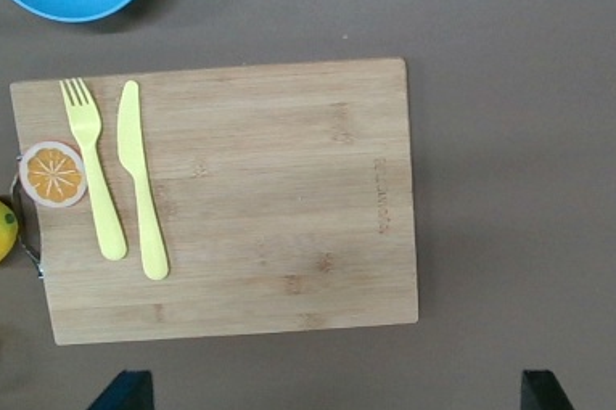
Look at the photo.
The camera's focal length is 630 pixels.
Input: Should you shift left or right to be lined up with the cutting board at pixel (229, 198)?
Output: Left
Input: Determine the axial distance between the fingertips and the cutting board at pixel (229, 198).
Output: Approx. 0.374 meters
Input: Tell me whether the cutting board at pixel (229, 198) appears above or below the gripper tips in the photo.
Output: Above
